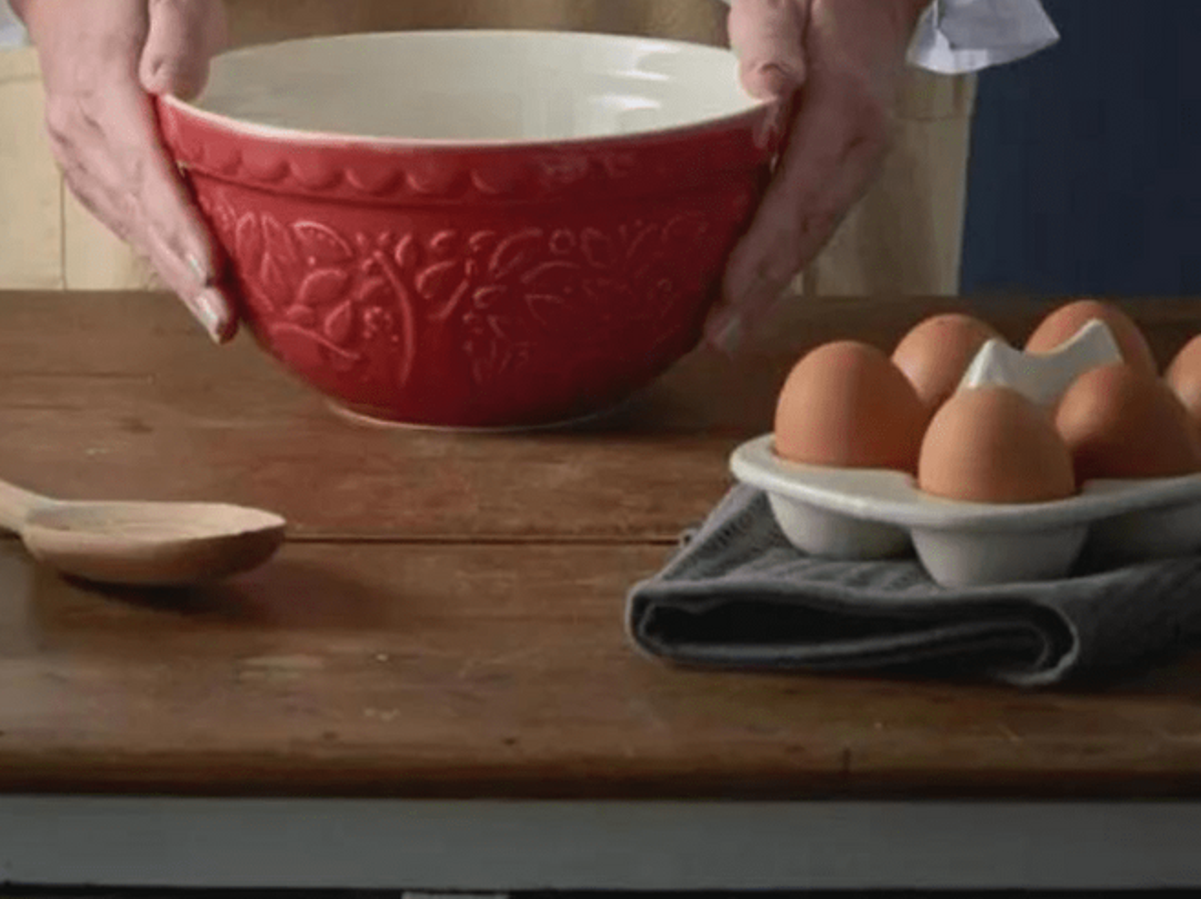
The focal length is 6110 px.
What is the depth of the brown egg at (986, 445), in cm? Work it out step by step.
Edge pixels: (917, 461), (1072, 461)
True size ≈ 4.3 cm
Apparent size = 1072 - 917 = 155 px
Distance = focal length · true size / apparent size = 6110 · 4.3 / 155 = 169.5 cm
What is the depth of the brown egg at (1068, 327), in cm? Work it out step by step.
Edge pixels: (1026, 342), (1158, 367)
True size ≈ 4.0 cm
Apparent size = √((1158 - 1026)² + (367 - 342)²) = 134 px
Distance = focal length · true size / apparent size = 6110 · 4.0 / 134 = 182.4 cm
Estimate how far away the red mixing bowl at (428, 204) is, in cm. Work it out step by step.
Edge pixels: (169, 151), (772, 151)
True size ≈ 18.9 cm
Apparent size = 772 - 169 = 603 px
Distance = focal length · true size / apparent size = 6110 · 18.9 / 603 = 191.5 cm
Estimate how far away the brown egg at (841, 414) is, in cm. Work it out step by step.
Edge pixels: (774, 412), (928, 412)
True size ≈ 4.4 cm
Apparent size = 928 - 774 = 154 px
Distance = focal length · true size / apparent size = 6110 · 4.4 / 154 = 174.6 cm
